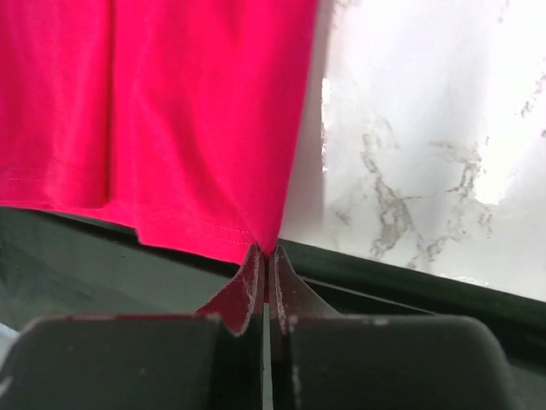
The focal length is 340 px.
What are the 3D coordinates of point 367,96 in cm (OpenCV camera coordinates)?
(3.7, -4.2, 13.2)

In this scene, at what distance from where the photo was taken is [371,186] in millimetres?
140

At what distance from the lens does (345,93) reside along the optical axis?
0.135 metres

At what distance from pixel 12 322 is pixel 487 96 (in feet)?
1.228

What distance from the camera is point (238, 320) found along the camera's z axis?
7.2cm

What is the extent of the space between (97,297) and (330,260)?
172mm

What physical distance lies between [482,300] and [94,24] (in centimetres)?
22.4

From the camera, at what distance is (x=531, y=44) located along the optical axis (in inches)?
4.23

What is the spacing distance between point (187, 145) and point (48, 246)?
0.542 feet

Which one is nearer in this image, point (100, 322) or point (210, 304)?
point (100, 322)

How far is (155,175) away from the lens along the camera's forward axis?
170mm

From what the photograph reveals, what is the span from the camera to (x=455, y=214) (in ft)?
0.423

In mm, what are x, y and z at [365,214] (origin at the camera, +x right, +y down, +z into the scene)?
(39, 4, 144)

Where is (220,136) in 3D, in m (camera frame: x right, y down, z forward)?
(-0.024, -0.030, 0.151)

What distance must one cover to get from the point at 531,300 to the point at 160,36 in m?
0.188

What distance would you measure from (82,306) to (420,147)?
24.5 cm

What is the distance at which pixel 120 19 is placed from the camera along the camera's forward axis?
170 mm

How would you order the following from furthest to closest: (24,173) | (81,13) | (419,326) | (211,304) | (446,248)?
(24,173)
(81,13)
(446,248)
(211,304)
(419,326)

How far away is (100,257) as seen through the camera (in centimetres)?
22.5

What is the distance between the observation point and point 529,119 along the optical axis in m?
0.112

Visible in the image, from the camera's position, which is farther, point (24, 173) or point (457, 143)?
point (24, 173)

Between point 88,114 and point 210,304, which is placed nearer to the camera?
point 210,304

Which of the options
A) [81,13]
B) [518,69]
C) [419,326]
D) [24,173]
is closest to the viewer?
[419,326]
